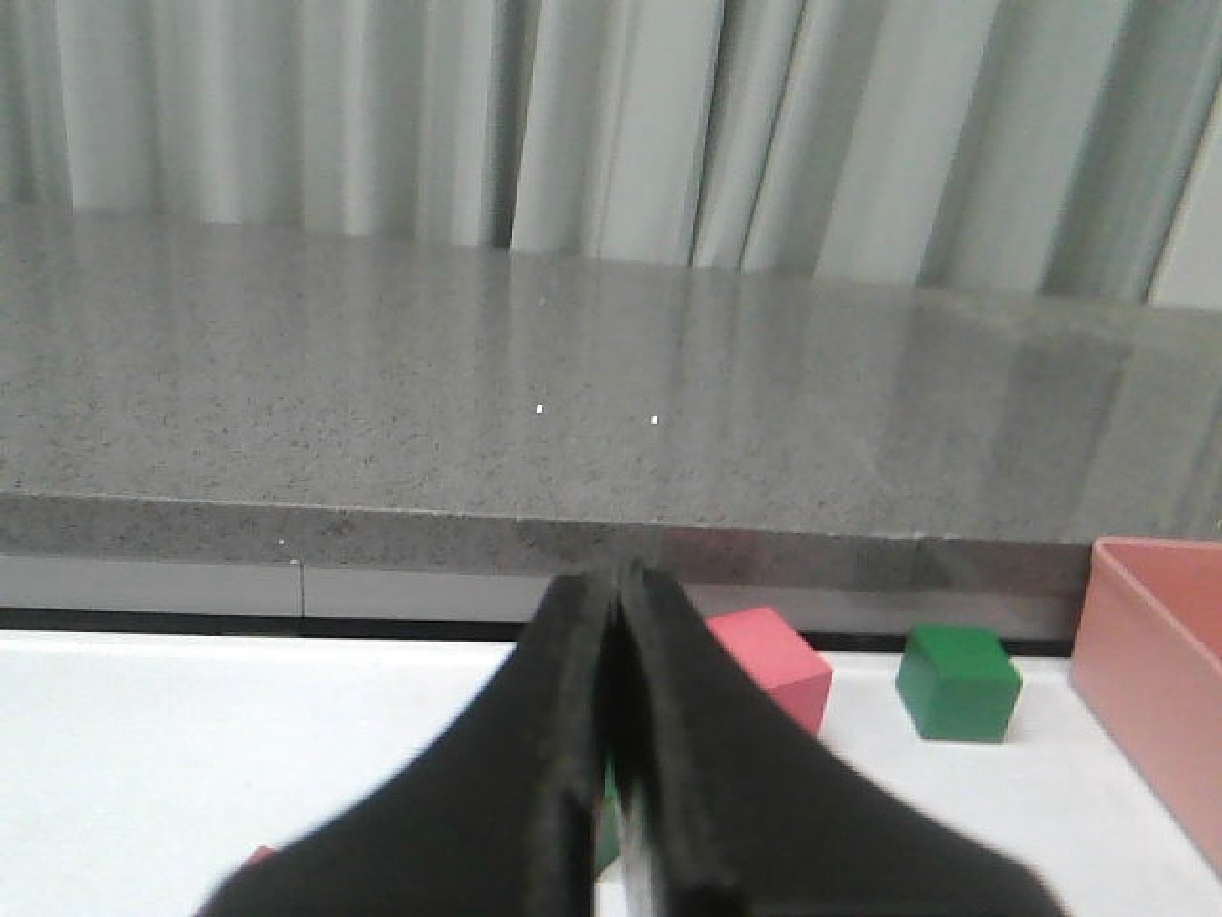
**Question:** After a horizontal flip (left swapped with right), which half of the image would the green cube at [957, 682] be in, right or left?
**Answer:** left

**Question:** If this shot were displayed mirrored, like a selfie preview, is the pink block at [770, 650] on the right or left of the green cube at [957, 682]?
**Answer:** right

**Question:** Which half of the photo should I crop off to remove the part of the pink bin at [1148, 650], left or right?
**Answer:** right

